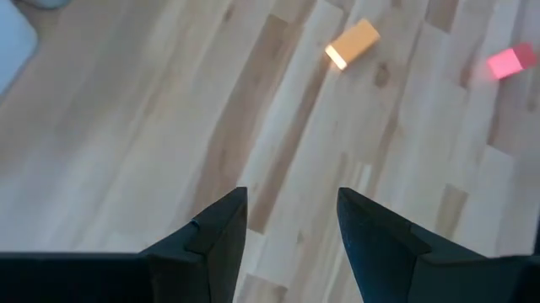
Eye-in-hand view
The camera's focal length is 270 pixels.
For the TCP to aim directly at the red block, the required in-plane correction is 28.3cm right and 5.2cm up.
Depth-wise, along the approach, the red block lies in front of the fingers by 25.1cm.
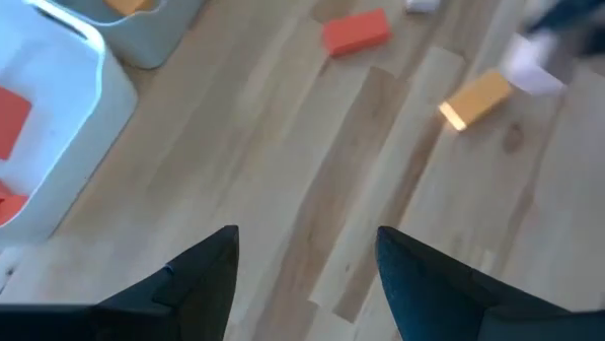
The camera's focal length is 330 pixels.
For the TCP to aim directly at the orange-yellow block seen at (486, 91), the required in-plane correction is 17.8cm right and 3.4cm up.
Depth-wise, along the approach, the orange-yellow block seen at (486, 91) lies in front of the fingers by 21.7cm.
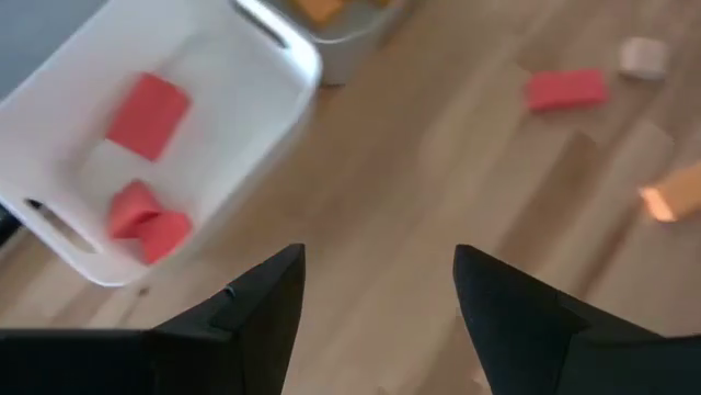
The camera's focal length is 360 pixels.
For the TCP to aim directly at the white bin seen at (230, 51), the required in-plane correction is 11.7cm left and 7.3cm up.
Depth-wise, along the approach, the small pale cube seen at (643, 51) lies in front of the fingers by 24.3cm.
